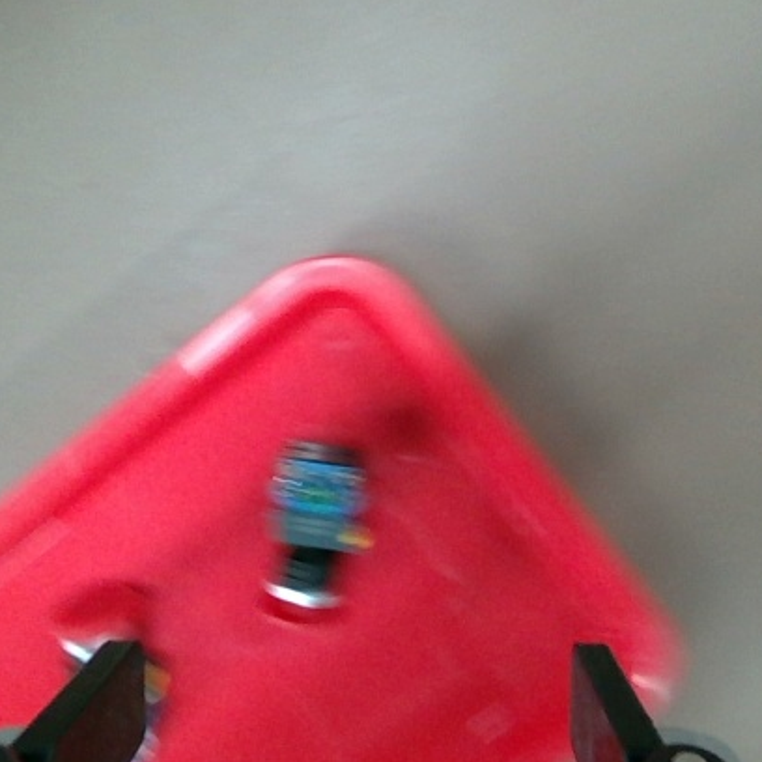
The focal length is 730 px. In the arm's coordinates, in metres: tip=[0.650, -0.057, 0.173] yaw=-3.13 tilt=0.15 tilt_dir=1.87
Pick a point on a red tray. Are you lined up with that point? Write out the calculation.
Red tray: pixel (458, 600)
Going straight down, the gripper lands at: (366, 435)
Offset right in the picture ≈ 0.042 m
Offset up in the picture ≈ -0.083 m
Picture right, in the arm's axes = (cos(yaw), sin(yaw)) = (cos(-3.13), sin(-3.13)) = (-1.000, -0.012)
Picture up, in the arm's axes = (-sin(yaw), cos(yaw)) = (0.012, -1.000)
Move = offset right * picture right + offset up * picture up = 0.042 * (-1.000, -0.012) + (-0.083) * (0.012, -1.000) = (-0.043, 0.082) m
Goal = tip + move = (0.650, -0.057) + (-0.043, 0.082) = (0.607, 0.025) m
Distance to move = sqrt((-0.043)^2 + 0.082^2) = 0.093 m
Lined up (within 0.02 m)? 0.093 >= 0.02, so no
